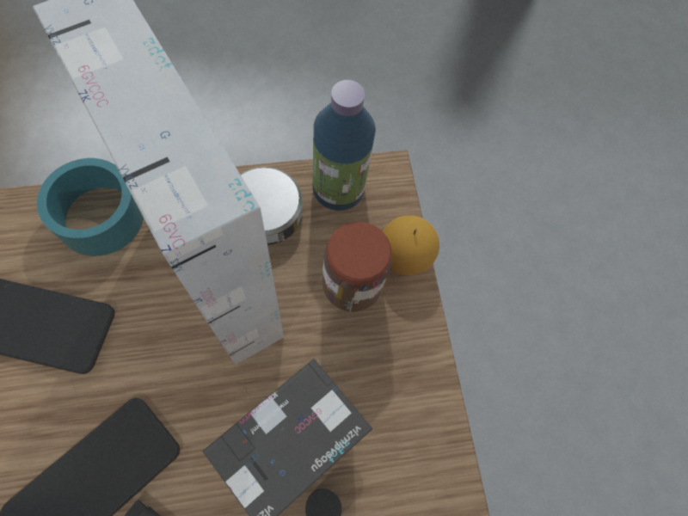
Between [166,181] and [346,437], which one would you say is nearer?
[166,181]

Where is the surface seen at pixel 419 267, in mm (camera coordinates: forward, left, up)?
(562, -79, -10)

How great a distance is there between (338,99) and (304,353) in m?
0.257

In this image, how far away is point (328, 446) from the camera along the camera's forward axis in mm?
357

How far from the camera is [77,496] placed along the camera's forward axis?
0.491 m

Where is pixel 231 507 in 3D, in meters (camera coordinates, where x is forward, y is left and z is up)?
(0.502, 0.105, -0.233)

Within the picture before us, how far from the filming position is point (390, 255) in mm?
504

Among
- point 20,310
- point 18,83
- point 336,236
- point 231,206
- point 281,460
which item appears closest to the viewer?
point 231,206

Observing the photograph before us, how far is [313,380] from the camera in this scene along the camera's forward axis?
373 millimetres

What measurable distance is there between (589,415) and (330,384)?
1315 millimetres

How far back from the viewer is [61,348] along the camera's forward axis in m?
0.540

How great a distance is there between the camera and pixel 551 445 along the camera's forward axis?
55.71 inches

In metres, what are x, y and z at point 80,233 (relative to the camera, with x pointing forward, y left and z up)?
(0.545, 0.267, 0.025)

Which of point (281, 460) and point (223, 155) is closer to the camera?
point (223, 155)

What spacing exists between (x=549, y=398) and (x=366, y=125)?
3.949ft

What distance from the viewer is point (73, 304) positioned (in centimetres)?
55.8

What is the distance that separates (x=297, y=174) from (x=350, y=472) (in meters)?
0.337

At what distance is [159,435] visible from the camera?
1.688 ft

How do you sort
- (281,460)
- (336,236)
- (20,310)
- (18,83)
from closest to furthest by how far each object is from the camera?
(281,460) < (336,236) < (20,310) < (18,83)

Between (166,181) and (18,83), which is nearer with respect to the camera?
(166,181)

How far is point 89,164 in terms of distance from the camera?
57.6cm

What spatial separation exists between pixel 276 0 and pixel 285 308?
5.572 feet

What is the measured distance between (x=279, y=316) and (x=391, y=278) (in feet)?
0.523
